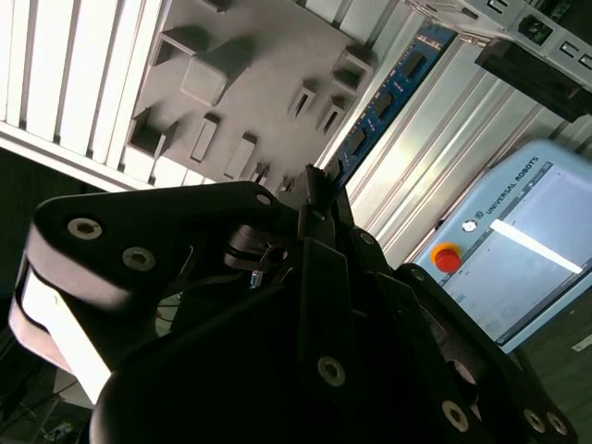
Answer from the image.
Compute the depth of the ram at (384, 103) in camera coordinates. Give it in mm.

141 millimeters from the camera.

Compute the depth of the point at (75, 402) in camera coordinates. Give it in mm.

2024 millimeters from the camera.

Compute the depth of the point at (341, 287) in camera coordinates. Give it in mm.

91 millimeters from the camera.

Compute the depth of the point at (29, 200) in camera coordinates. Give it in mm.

1446 millimeters from the camera.

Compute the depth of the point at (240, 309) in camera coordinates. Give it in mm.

78 millimeters from the camera.

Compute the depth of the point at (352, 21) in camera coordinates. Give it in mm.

358 millimeters from the camera.

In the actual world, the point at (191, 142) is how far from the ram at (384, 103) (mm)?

They're about 329 millimeters apart.

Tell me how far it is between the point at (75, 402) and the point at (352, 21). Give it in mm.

Close to 2432 millimeters.

